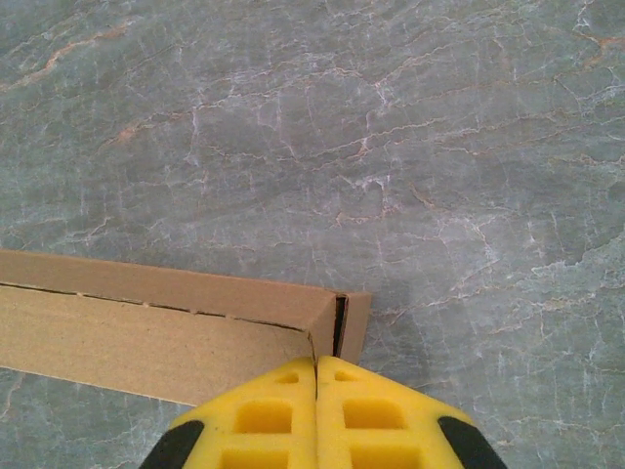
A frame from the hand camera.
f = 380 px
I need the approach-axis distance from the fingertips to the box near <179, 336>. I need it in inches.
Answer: Around 1.0in
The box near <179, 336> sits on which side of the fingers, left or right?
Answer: Left
